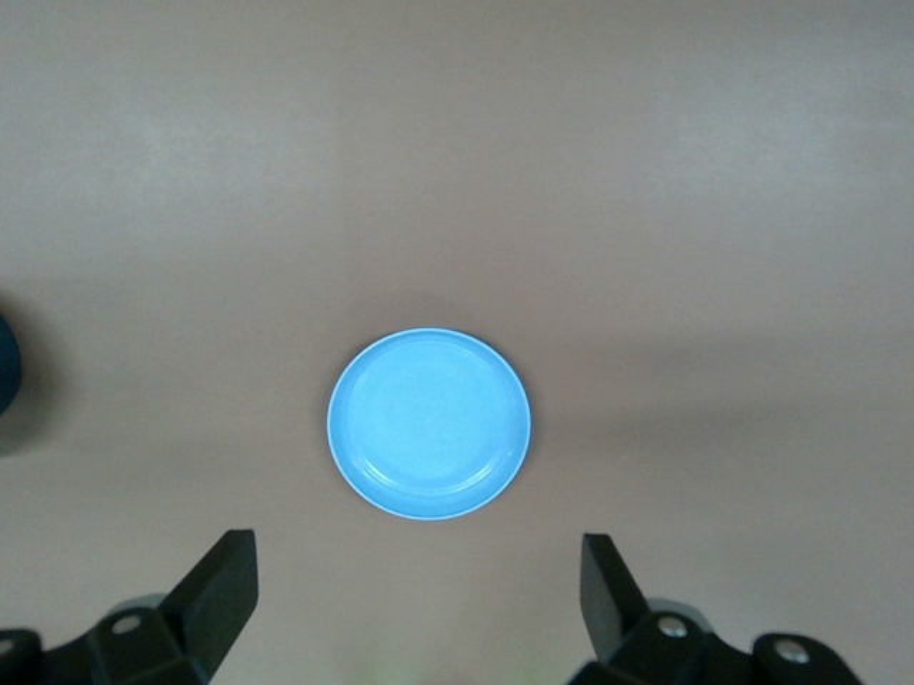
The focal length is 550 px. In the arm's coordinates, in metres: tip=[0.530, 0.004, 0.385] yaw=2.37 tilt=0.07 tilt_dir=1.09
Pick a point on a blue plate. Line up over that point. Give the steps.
Blue plate: at (430, 407)
Where the gripper would land: (437, 336)
Offset right in the image ≈ -0.008 m
Offset up in the image ≈ -0.073 m
Image right, in the arm's axes = (cos(yaw), sin(yaw)) = (cos(2.37), sin(2.37)) = (-0.717, 0.697)
Image up, in the arm's axes = (-sin(yaw), cos(yaw)) = (-0.697, -0.717)
Move = offset right × image right + offset up × image up = -0.008 × (-0.717, 0.697) + (-0.073) × (-0.697, -0.717) = (0.057, 0.047) m
New position = tip + move = (0.530, 0.004) + (0.057, 0.047) = (0.587, 0.051) m
Length of the move = √(0.057² + 0.047²) = 0.074 m
Lined up before the move (within 0.02 m)? 0.074 ≥ 0.02, so no
